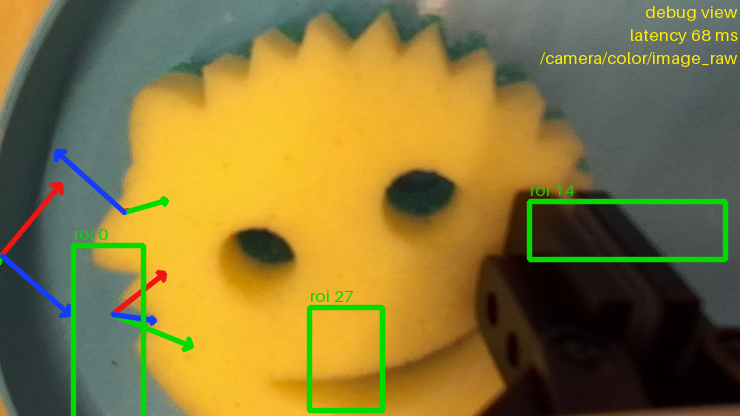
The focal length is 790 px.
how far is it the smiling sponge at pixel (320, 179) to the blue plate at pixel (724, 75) 0.125 m
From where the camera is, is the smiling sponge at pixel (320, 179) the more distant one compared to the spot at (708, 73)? no
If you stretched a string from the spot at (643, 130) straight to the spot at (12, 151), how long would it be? 0.160 m
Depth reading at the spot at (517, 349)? 0.134 m
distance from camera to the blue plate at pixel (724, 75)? 0.225 m
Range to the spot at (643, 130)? 0.226 m
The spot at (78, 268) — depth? 0.197 m
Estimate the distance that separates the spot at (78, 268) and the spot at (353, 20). 0.092 m
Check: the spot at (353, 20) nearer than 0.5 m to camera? yes
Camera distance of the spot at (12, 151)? 0.164 m
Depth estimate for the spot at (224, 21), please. 0.183 m
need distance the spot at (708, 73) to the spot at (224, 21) 0.125 m
